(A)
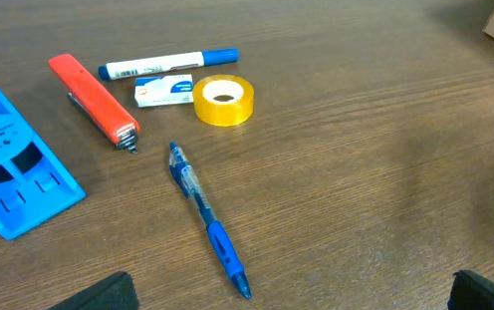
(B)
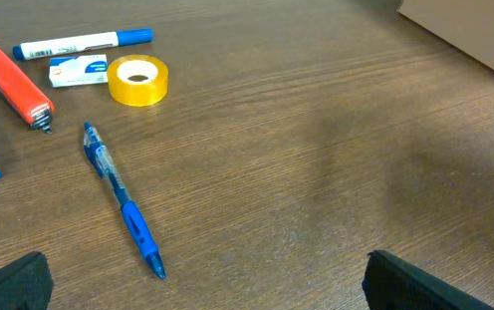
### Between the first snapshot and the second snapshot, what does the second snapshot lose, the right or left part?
left

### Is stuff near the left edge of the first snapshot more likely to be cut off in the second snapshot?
yes

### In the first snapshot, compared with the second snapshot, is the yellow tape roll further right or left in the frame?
right

